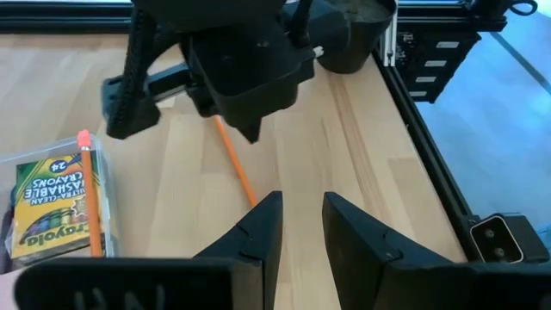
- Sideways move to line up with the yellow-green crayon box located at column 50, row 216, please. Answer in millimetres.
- Left by 219 millimetres.
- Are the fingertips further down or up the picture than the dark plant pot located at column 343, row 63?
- Down.
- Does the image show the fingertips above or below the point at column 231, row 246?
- Above.
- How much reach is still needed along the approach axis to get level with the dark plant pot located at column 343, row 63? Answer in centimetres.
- 36.4 centimetres.
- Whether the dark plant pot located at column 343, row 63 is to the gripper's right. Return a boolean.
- True
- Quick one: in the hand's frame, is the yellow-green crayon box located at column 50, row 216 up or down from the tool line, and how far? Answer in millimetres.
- Down by 81 millimetres.
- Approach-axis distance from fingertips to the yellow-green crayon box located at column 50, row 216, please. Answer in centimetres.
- 12.1 centimetres.
